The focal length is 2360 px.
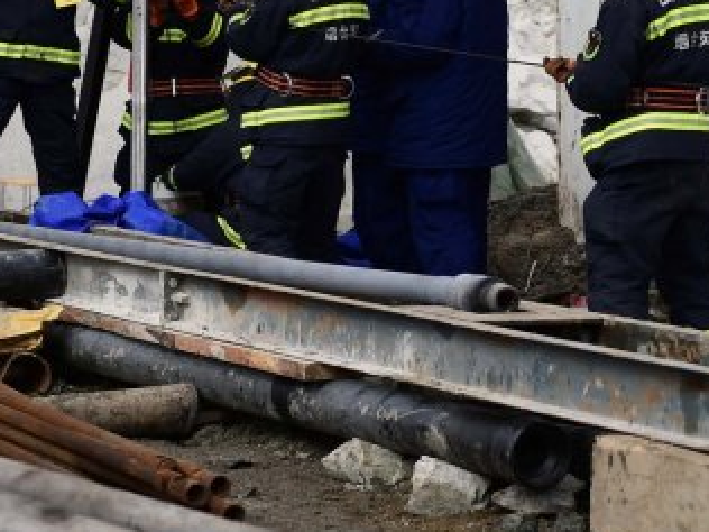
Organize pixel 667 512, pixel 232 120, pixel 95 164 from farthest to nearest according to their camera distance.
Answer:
pixel 95 164
pixel 232 120
pixel 667 512

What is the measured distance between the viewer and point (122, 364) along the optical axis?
8.47 meters

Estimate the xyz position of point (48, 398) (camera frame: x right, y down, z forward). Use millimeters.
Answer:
(-992, 428, 7724)

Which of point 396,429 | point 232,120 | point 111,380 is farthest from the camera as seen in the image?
point 232,120

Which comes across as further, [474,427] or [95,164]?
[95,164]

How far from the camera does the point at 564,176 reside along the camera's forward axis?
12826 mm

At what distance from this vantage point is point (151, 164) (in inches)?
441

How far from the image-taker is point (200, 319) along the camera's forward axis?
27.2 feet

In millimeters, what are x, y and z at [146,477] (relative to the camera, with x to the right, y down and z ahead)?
(-536, 545, 6165)

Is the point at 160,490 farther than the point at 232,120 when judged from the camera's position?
No

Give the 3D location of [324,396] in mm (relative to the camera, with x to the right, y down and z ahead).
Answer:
(-96, 413, 7536)

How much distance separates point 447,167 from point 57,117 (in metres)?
2.15

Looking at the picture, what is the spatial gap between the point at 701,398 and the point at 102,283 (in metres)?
3.28

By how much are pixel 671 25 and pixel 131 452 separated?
278 centimetres

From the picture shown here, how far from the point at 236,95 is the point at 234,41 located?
32.1 inches

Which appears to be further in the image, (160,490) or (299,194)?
(299,194)

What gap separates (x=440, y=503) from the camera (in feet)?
22.5

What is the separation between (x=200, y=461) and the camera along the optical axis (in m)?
7.63

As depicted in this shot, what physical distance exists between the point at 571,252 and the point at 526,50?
3099mm

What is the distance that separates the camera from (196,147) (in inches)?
435

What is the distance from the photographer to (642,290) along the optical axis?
319 inches

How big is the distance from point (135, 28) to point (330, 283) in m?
2.62

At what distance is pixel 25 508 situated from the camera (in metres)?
4.84
